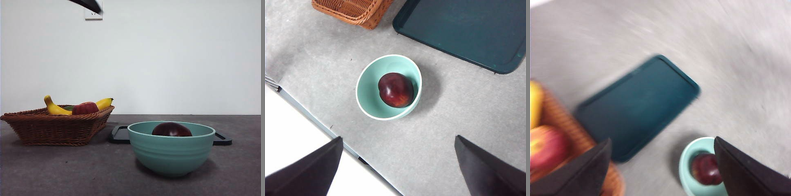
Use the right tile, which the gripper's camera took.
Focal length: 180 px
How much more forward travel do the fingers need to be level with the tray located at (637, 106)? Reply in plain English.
Approximately 0.286 m.

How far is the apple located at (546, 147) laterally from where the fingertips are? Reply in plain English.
Close to 0.184 m left.

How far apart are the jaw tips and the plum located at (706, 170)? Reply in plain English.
0.232 m away.

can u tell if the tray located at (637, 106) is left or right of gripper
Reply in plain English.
For the tray located at (637, 106), it's left.

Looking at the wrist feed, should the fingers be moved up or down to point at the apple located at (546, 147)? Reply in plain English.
Looks like down.

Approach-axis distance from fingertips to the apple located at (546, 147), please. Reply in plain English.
0.141 m in the pointing direction.

